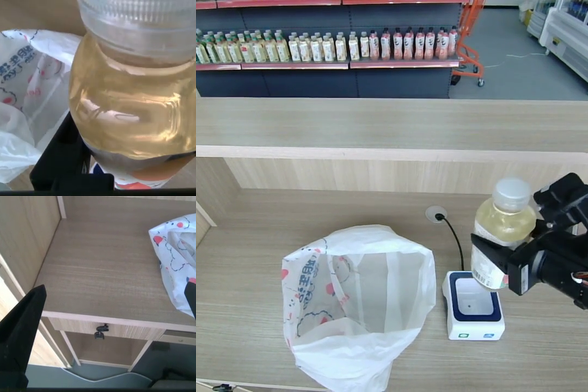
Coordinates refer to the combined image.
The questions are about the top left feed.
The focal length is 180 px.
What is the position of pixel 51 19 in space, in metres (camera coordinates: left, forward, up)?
(0.130, 0.530, 0.222)

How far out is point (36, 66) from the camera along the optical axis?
1.420 feet

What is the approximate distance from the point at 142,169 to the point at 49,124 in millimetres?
318

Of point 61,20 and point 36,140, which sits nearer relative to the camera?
point 36,140

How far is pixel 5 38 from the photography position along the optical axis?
0.409m

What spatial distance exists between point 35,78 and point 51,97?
0.054 m

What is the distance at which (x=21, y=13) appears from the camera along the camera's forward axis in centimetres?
55.0

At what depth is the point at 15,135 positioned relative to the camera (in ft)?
1.003

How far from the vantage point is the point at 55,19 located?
529mm

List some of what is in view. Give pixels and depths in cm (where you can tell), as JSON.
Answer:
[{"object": "bag", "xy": [5, 109], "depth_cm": 34.8}, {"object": "bottle", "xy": [149, 109]}]

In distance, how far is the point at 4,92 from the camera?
405 mm

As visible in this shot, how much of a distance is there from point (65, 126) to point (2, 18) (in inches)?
22.37

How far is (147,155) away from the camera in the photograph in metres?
0.065

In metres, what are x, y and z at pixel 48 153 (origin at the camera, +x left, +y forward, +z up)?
(0.021, 0.079, -0.023)

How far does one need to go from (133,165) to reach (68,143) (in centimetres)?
3.0

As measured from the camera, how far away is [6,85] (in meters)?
0.417

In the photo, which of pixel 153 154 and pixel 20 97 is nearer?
pixel 153 154

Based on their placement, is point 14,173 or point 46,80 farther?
point 46,80
